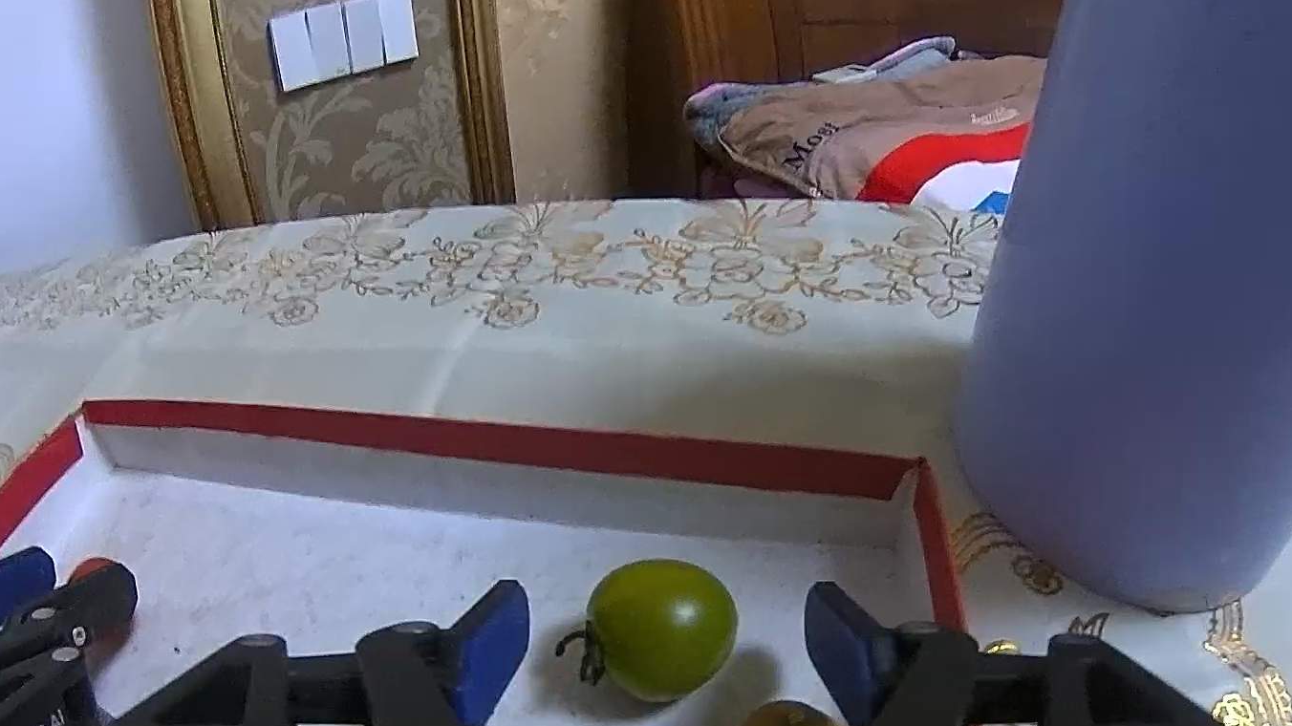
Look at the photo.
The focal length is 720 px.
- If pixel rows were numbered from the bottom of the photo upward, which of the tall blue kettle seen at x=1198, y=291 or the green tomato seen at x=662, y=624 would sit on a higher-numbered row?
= the tall blue kettle
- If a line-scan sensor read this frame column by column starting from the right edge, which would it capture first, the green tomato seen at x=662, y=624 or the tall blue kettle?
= the tall blue kettle
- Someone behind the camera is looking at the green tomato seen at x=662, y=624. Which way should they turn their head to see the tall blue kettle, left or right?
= right
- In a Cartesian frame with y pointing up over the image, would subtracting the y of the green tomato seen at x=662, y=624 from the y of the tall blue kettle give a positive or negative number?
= positive
